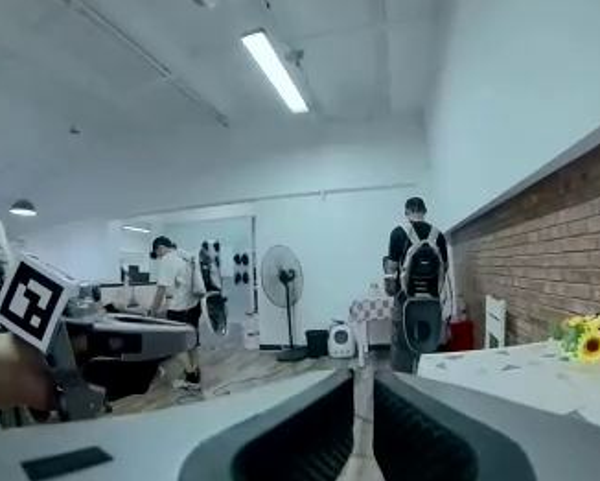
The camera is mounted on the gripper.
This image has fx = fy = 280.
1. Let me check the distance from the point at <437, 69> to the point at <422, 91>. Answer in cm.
82.9 cm
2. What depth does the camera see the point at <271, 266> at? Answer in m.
3.756 m
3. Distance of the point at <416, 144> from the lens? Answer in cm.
333.5 cm
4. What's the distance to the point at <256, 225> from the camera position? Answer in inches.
156.9 in
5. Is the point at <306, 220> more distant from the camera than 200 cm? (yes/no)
Yes
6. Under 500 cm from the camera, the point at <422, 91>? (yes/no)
Yes
